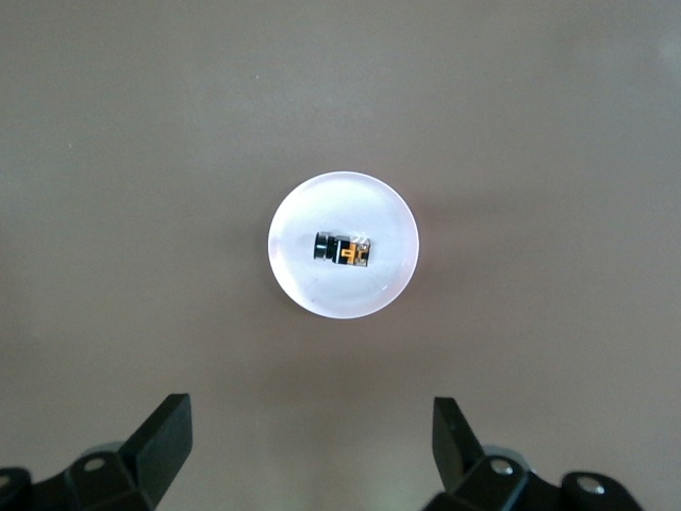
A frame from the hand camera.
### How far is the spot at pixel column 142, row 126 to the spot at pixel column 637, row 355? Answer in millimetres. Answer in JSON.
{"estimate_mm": 713}

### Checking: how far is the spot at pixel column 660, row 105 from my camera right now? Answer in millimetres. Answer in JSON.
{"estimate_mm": 486}

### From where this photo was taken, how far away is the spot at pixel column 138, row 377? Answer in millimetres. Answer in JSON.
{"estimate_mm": 566}

